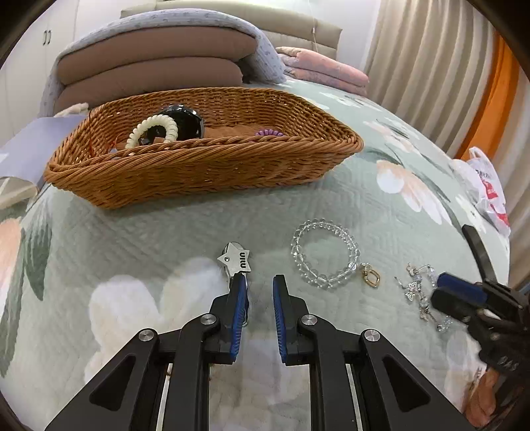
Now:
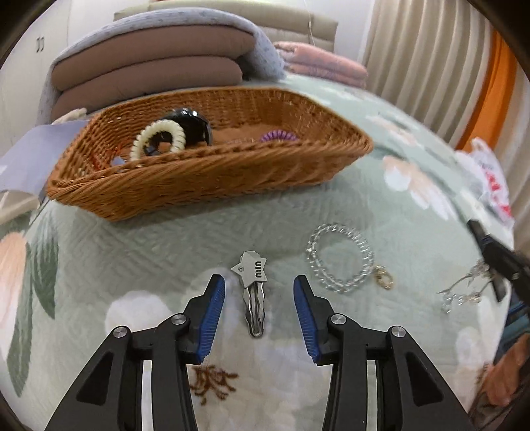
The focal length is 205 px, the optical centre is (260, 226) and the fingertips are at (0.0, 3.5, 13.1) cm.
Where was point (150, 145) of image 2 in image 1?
[145, 138]
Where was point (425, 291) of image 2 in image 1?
[413, 291]
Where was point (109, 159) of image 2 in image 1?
[106, 152]
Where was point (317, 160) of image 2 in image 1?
[305, 157]
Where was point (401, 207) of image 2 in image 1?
[392, 209]
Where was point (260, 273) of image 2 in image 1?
[244, 263]
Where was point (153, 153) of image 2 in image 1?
[146, 145]
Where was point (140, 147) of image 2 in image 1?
[136, 140]
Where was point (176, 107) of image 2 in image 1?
[173, 104]
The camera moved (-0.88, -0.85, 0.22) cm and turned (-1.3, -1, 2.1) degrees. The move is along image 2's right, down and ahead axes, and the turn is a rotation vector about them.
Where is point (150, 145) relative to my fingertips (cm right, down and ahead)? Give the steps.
Same point in image 1: (145, 138)
Lens distortion: too large to triangulate
Depth by eye ≈ 14.8 cm
Right of the camera ≈ -9.5 cm
Down from the camera ≈ -7.0 cm
From the fingertips = (right, down, depth) - fingertips = (-9.5, -7.0, 14.8) - (0.0, 3.5, 13.1) = (-9.5, -10.5, 1.7) cm
Between the fingers? no
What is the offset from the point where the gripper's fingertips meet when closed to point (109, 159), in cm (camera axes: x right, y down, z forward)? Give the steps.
Same point in image 1: (106, 152)
Lens distortion: too large to triangulate
Depth by eye ≈ 17.5 cm
Right of the camera ≈ -17.0 cm
Down from the camera ≈ -7.5 cm
From the fingertips = (right, down, depth) - fingertips = (-17.0, -7.5, 17.5) - (0.0, 3.5, 13.1) = (-17.0, -11.0, 4.4) cm
Between the fingers? no
